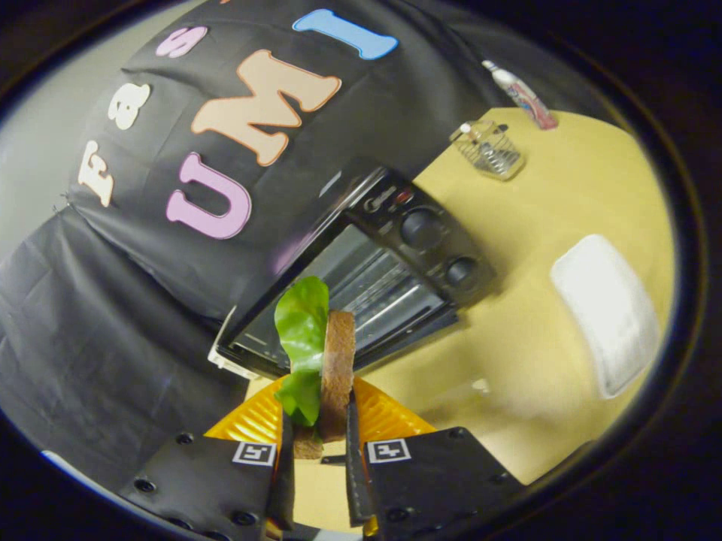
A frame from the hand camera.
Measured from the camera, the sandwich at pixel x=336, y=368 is 11 cm away.
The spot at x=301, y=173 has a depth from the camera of 66 cm.
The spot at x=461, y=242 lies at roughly 22 cm from the camera.
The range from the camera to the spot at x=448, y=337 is 30 cm.
